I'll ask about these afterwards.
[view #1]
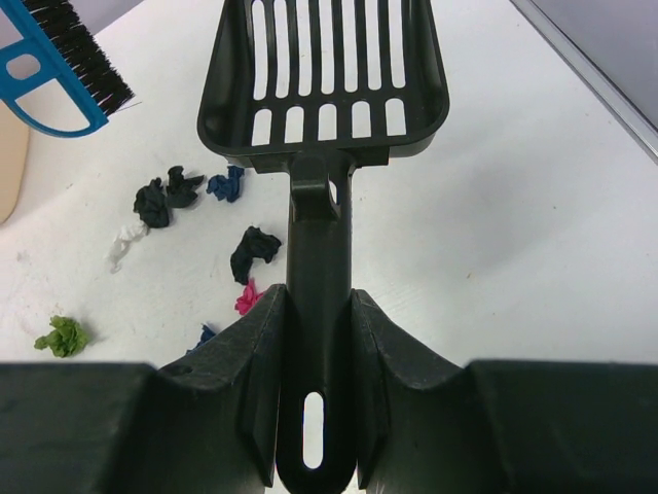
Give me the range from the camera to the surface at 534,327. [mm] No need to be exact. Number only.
314
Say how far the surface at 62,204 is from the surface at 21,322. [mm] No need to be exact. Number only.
146
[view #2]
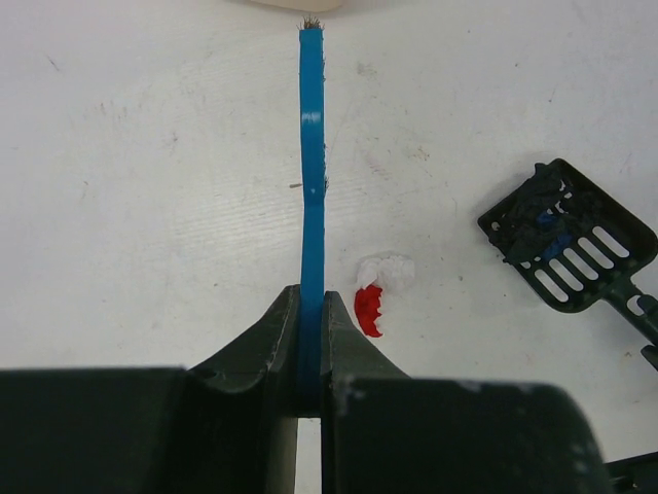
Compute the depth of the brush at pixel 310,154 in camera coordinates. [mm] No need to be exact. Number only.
138
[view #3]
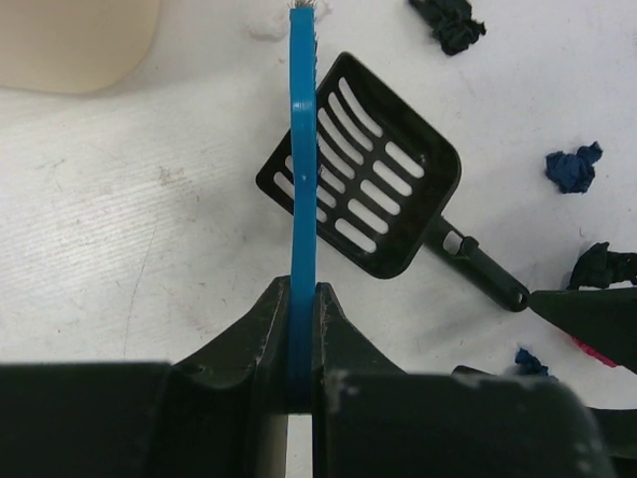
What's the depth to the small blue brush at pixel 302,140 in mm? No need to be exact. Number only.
138
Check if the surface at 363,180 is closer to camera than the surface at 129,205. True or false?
False.
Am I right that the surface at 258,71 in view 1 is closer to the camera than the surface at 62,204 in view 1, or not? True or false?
True.
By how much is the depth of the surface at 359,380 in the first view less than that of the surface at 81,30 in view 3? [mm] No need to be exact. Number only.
132
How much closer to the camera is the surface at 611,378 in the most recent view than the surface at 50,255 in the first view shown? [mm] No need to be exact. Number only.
118
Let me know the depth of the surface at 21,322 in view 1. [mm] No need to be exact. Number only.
466
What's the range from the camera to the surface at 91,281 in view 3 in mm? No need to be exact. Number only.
245
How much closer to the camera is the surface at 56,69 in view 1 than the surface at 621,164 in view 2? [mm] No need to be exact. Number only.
130
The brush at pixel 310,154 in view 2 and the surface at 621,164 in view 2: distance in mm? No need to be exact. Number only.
398
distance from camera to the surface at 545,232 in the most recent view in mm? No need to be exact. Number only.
331
